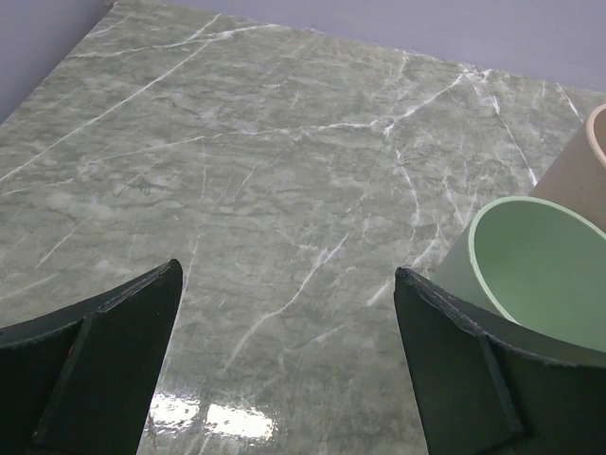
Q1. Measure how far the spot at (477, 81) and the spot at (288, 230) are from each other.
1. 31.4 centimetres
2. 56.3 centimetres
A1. 1

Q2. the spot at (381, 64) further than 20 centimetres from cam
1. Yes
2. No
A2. 1

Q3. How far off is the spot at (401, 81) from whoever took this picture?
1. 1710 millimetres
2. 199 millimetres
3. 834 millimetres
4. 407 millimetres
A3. 4

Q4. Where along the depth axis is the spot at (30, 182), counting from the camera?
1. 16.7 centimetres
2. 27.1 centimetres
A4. 2

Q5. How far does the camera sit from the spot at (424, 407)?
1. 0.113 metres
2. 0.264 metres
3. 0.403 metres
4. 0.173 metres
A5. 1

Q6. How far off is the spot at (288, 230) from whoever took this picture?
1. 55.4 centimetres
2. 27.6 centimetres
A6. 2

